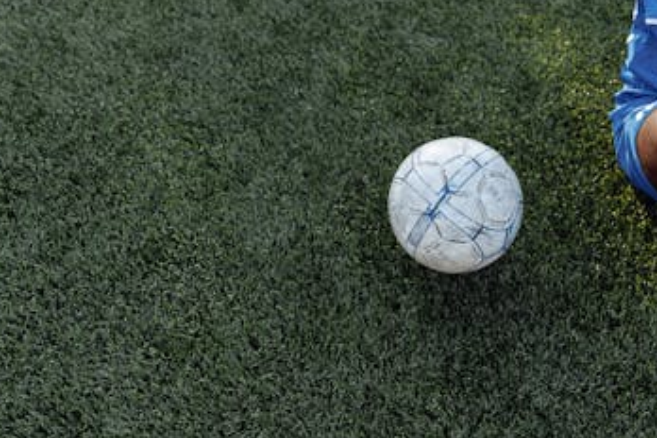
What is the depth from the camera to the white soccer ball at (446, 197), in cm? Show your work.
Edges: (455, 136), (455, 274)
Real span across the view ≈ 29.0 cm
Span in pixels = 274 - 136 = 138 px
Focal length ≈ 920 px
Depth = focal length * real span / span in pixels = 920 * 29.0 / 138 = 193.3 cm
